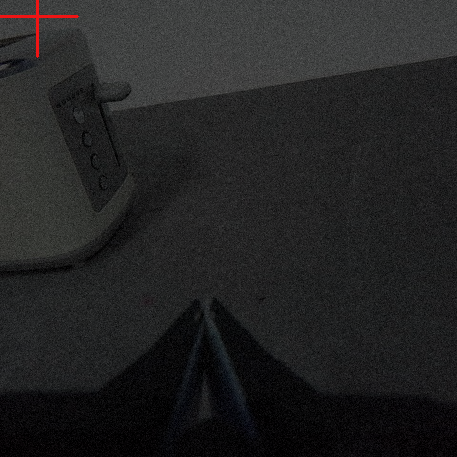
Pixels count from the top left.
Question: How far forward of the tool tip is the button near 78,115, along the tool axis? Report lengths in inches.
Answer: approximately 10.4 inches

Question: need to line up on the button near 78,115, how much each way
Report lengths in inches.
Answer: left: 4.2 inches; up: 1.1 inches

